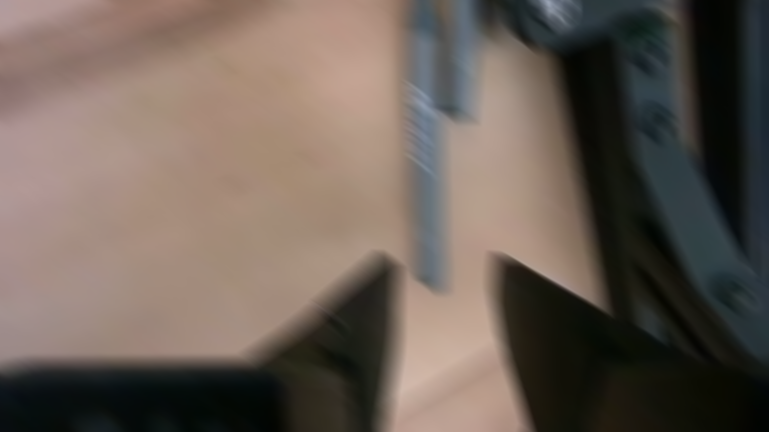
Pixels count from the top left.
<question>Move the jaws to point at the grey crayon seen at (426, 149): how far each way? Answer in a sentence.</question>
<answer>To center the grey crayon seen at (426, 149) on the tool axis, the gripper moves 6 mm to the left and 29 mm up.</answer>
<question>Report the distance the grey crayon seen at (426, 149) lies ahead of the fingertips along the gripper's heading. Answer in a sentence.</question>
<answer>Along the gripper's pointing direction, the grey crayon seen at (426, 149) lies ahead of the fingertips by 15 mm.</answer>
